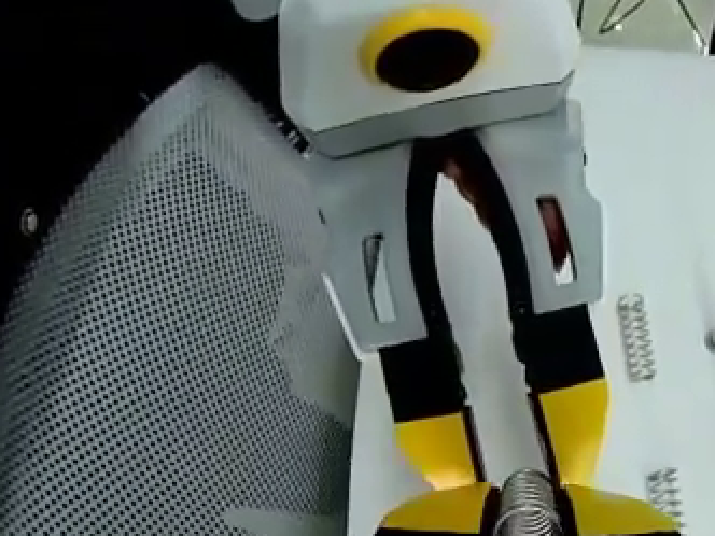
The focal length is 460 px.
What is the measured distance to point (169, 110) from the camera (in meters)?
0.219

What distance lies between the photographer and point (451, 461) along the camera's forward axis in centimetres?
12.6

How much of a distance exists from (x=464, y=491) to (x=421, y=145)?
9.9cm

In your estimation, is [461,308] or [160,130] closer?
[160,130]

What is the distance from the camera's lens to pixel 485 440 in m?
0.223

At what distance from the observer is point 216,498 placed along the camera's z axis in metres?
0.203

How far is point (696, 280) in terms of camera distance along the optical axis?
0.241 meters

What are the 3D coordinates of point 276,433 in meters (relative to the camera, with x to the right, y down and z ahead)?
(-0.051, 0.091, 0.248)

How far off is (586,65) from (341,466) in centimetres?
46.0

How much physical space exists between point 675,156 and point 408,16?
1.175 ft

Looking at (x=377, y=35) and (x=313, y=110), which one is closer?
(x=377, y=35)

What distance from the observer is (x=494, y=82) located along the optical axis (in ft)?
0.313

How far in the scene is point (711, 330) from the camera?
0.686 ft

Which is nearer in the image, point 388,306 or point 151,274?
point 388,306

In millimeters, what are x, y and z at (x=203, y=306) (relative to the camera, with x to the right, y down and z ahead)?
(-82, 18, 229)

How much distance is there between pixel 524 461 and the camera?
209mm

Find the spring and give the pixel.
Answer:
[528, 524]

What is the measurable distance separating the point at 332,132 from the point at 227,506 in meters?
0.189
